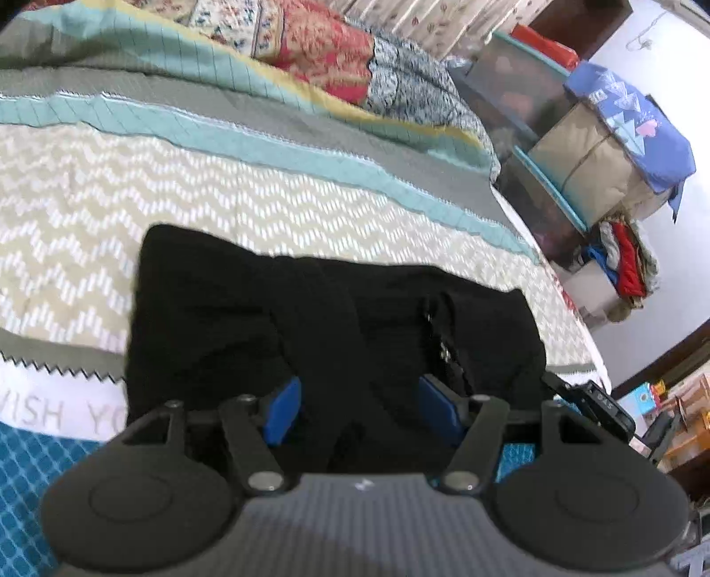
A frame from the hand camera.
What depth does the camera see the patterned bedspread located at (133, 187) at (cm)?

24.2 centimeters

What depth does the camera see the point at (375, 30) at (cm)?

66.0 centimeters

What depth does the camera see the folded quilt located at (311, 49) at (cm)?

48.0 centimeters

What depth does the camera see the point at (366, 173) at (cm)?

47.8 centimeters

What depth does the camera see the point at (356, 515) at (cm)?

5.0 centimeters

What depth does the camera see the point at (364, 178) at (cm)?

46.7 centimeters

